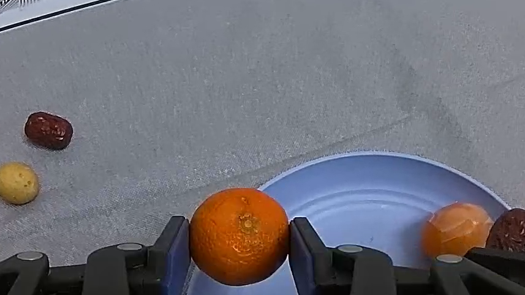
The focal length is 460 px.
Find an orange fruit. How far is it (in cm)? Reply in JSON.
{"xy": [455, 229], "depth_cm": 21.4}
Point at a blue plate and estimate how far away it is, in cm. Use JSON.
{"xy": [354, 192], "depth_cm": 25.2}
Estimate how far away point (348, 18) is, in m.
0.368
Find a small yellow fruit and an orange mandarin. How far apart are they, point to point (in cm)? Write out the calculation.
Small yellow fruit: pixel (15, 183), depth ≈ 24.4 cm
Orange mandarin: pixel (239, 244), depth ≈ 14.2 cm
Gap across the image ≈ 13.3 cm
Depth gap = 24.4 - 14.2 = 10.2 cm
Total distance = sqrt(gap across the image^2 + depth gap^2) = sqrt(13.3^2 + 10.2^2) = 16.8 cm
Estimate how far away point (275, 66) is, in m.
0.333
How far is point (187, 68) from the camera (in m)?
0.331
